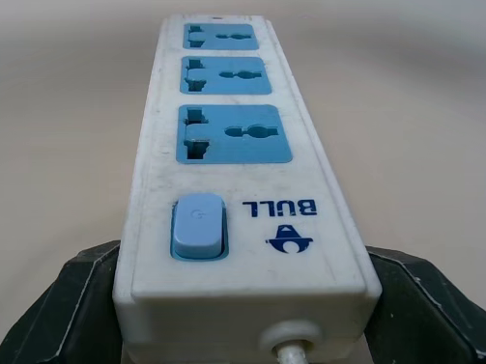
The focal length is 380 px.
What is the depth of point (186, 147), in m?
0.106
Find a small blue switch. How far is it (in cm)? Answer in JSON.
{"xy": [199, 211], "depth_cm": 8.0}
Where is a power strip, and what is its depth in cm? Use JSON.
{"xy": [244, 260], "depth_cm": 7.6}
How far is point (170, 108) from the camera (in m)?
0.122
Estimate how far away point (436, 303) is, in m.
0.064
